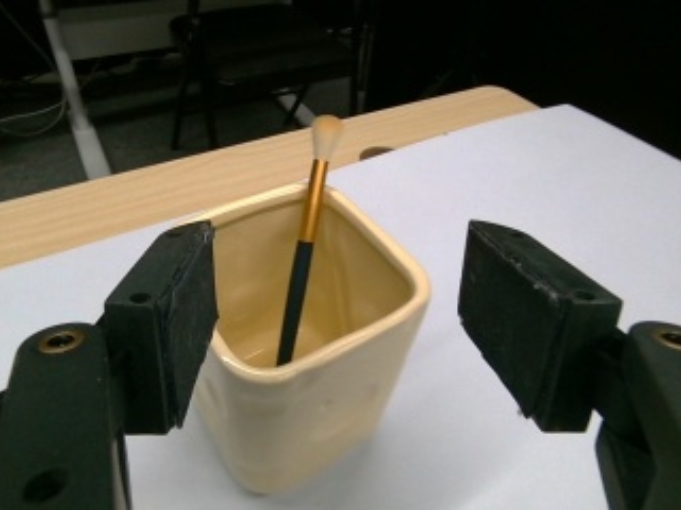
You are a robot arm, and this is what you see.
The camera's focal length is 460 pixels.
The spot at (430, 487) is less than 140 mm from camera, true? No
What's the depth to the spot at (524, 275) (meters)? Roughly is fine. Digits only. 0.09
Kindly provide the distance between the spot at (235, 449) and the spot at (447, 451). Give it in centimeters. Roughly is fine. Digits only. 12
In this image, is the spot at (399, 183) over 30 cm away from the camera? Yes
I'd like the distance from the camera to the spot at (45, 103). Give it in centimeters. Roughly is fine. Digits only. 159
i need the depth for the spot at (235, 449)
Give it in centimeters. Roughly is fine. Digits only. 17
